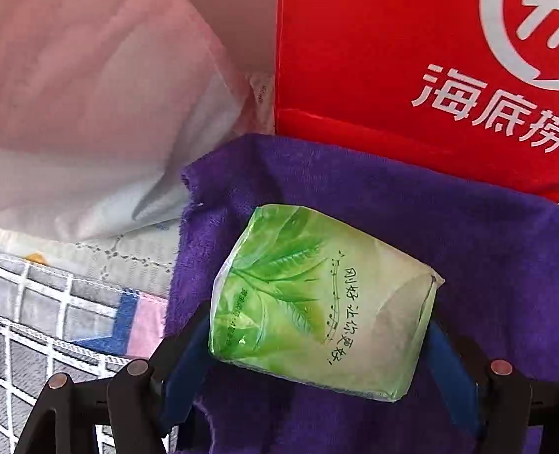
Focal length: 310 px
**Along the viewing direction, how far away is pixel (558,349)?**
Approx. 5.4 inches

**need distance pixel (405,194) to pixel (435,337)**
Approx. 3.7 inches

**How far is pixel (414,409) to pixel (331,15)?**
Approx. 7.4 inches

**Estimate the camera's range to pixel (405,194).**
Approx. 6.3 inches

